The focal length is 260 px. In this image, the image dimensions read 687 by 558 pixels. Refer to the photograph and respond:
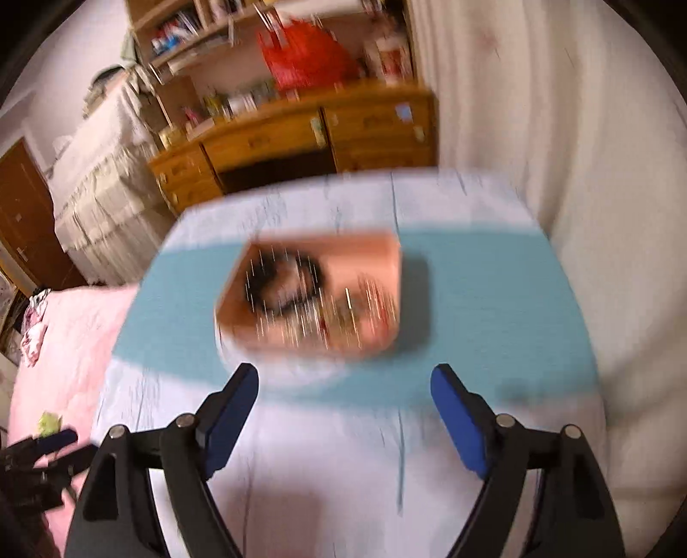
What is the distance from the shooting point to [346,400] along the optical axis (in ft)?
0.70

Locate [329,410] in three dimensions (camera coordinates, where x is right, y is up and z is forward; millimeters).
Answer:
(-12, -99, 209)

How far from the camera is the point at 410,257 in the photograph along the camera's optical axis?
292 millimetres

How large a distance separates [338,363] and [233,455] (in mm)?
136

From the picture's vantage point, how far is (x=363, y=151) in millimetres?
788

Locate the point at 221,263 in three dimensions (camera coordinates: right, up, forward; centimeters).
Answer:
(-18.0, 4.7, 35.4)

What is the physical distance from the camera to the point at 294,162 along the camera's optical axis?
2.918 feet

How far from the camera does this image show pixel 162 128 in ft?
2.92

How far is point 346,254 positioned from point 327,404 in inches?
6.40

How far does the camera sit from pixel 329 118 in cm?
69.7

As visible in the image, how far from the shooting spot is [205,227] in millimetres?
427

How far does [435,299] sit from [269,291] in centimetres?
18.3

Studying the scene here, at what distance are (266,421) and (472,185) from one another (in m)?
0.43

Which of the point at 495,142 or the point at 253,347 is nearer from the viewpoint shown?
the point at 253,347

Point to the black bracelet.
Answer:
[279,283]

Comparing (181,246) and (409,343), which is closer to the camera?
(409,343)

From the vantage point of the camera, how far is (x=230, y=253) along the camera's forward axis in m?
0.36

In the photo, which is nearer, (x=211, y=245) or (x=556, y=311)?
(x=556, y=311)
